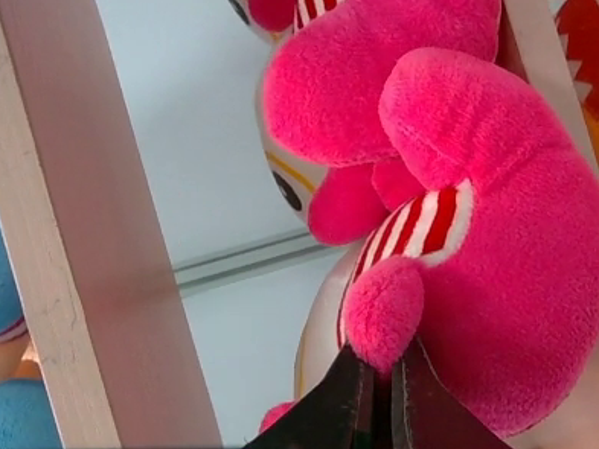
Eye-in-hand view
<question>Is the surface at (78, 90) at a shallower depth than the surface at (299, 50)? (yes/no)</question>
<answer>no</answer>
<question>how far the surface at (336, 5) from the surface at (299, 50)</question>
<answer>25 mm</answer>
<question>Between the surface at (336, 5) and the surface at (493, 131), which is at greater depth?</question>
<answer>the surface at (336, 5)</answer>
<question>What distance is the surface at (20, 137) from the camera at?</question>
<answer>183 mm</answer>
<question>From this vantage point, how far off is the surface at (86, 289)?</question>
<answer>185 mm</answer>
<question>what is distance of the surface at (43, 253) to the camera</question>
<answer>179 mm</answer>
